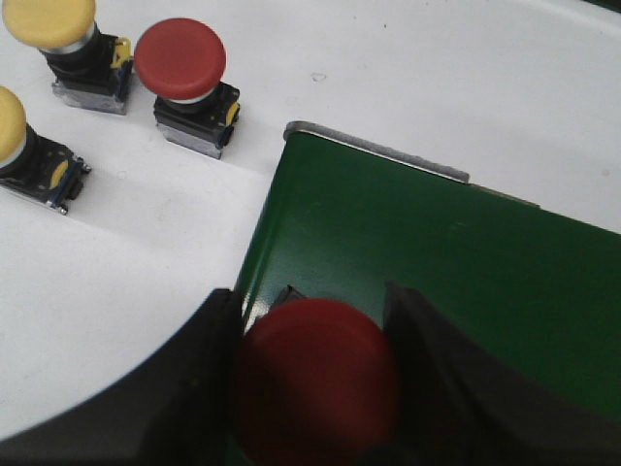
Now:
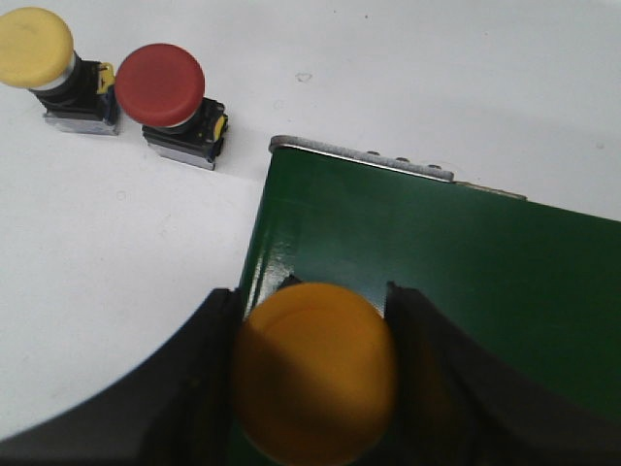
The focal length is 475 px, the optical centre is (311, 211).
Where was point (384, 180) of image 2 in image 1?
[399, 175]
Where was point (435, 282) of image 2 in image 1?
[443, 282]
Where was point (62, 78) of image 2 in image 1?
[79, 44]
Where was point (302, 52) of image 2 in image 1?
[319, 53]
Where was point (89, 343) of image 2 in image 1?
[72, 324]
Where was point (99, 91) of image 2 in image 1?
[113, 65]
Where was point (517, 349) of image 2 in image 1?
[523, 358]
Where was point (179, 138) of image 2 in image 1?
[190, 118]
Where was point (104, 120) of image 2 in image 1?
[114, 97]
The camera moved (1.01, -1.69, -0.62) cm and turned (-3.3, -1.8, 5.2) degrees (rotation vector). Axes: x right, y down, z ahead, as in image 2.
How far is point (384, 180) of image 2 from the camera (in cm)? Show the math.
Match in image 1: (399, 175)
Lens distortion: small
Corrected for the turn = (399, 175) rotated by (3.3, 1.8, -5.2) degrees = (410, 138)
Disparity in y = 138 − 180 = -42 px
Pixels from centre = 138 − 211 = -73 px
Depth = (focal length × move down − pixels from centre × move ahead) ÷ disparity = (475 × (-1.69) − (-73) × (-0.62)) ÷ (-42) = (-802.75 − 45.26) ÷ (-42) = -848.01 ÷ (-42) = 20.2 cm
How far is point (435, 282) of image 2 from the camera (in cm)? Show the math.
Match in image 1: (443, 282)
Lens distortion: small
Corrected for the turn = (443, 282) rotated by (3.3, 1.8, -5.2) degrees = (463, 242)
Disparity in y = 242 − 282 = -40 px
Pixels from centre = 242 − 211 = 31 px
Depth = (focal length × move down − pixels from centre × move ahead) ÷ disparity = (475 × (-1.69) − 31 × (-0.62)) ÷ (-40) = (-802.75 − (-19.22)) ÷ (-40) = -783.53 ÷ (-40) = 19.6 cm
